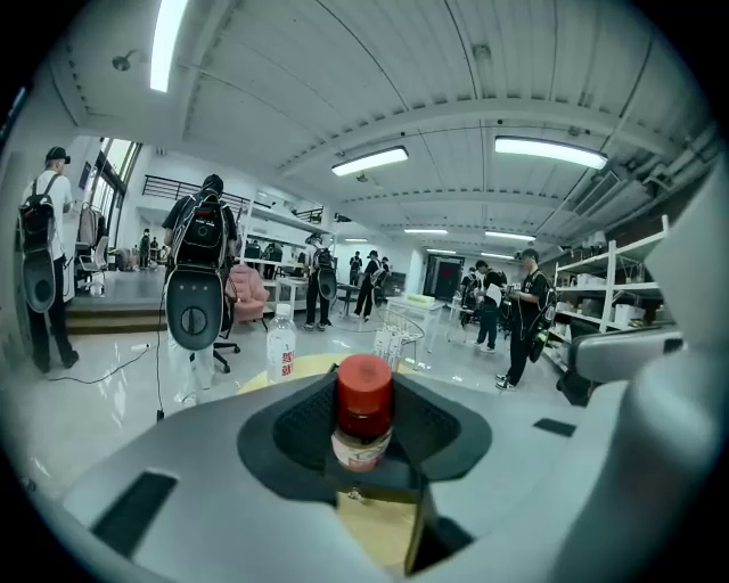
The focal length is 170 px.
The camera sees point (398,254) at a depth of 188.0 in.
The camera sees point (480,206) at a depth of 120.6 in.
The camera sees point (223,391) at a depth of 40.0 in.
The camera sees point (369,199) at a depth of 151.2 in.
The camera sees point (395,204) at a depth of 141.8 in.
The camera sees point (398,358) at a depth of 22.0 in.
